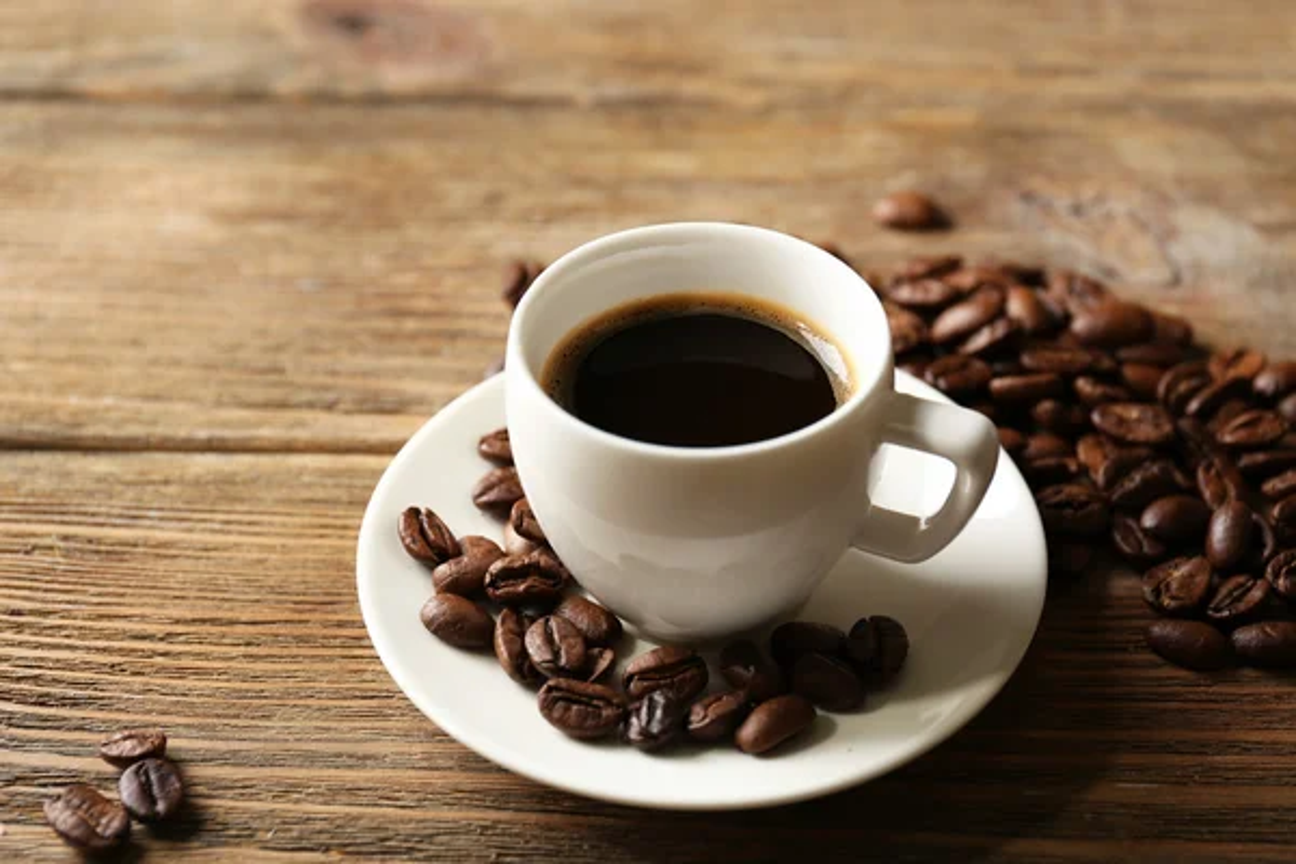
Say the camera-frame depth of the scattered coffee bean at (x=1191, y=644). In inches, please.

15.0 inches

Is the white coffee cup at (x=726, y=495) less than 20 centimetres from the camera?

no

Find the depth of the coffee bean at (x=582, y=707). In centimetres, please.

34.2 centimetres

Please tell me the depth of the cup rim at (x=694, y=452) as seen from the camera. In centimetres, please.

32.9 centimetres

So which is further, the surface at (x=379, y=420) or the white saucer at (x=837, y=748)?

the surface at (x=379, y=420)

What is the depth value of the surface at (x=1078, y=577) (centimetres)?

40.2 centimetres

